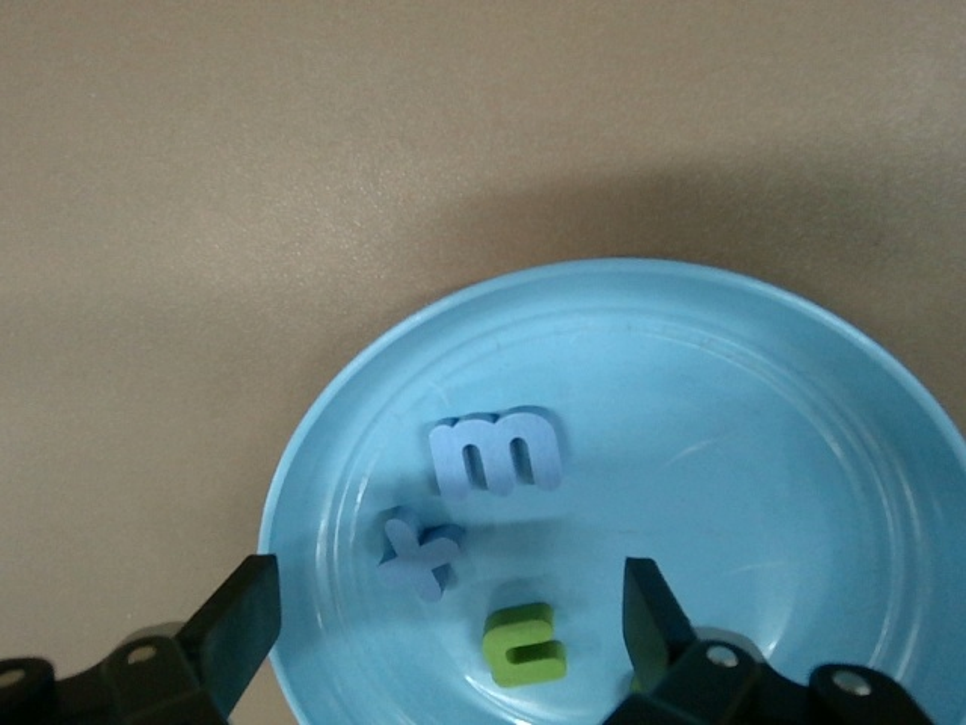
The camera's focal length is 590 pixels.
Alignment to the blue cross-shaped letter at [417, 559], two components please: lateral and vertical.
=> Approximately 0.011 m to the left and 0.003 m up.
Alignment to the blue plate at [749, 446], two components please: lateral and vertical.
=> Approximately 0.085 m to the right and 0.040 m up.
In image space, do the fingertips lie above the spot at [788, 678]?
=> Yes.
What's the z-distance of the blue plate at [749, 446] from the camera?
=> It's roughly 0.167 m from the lens.
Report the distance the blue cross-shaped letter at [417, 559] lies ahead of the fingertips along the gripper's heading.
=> Around 0.014 m forward.
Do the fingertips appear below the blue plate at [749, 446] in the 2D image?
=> Yes.
